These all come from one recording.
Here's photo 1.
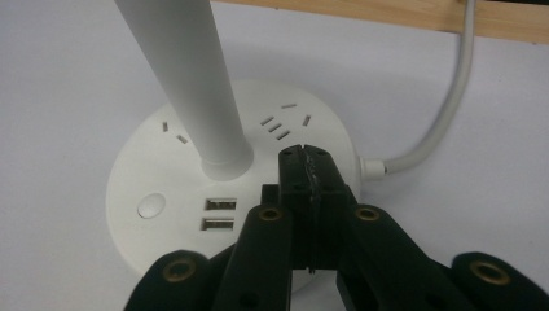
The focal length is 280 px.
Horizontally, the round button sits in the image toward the left.
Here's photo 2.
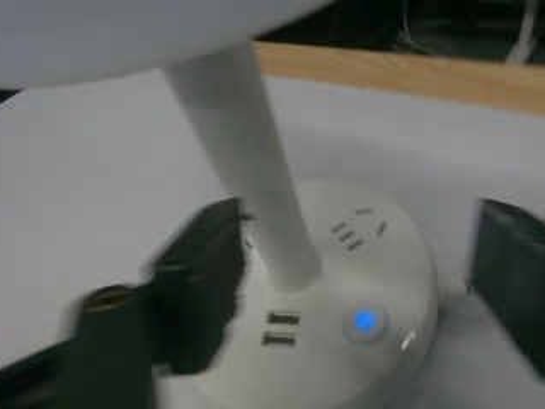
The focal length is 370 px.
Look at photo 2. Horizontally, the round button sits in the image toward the right.
